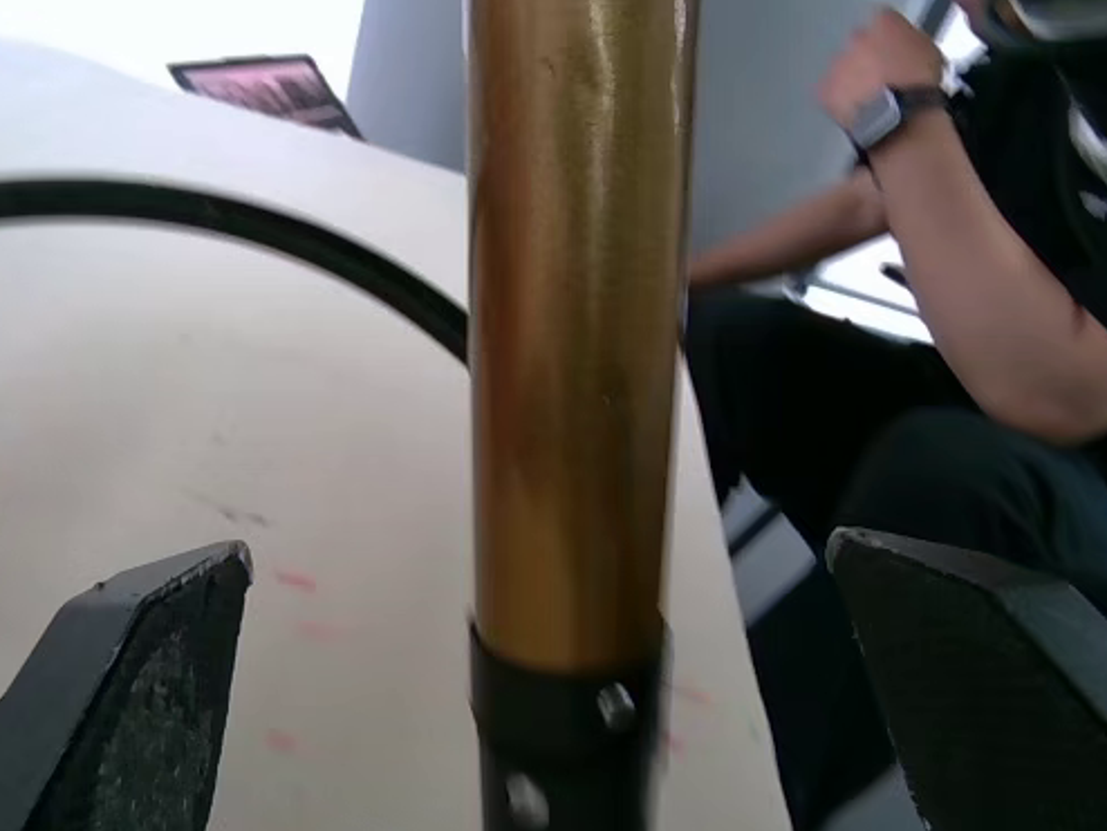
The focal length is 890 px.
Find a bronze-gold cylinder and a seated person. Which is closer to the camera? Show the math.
Bronze-gold cylinder: at (572, 276), depth ≈ 9.0 cm
Seated person: at (998, 234), depth ≈ 69.7 cm
Depths: 9.0 < 69.7
Closer: bronze-gold cylinder
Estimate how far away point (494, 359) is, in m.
0.094
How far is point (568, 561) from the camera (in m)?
0.097
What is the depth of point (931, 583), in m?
0.084
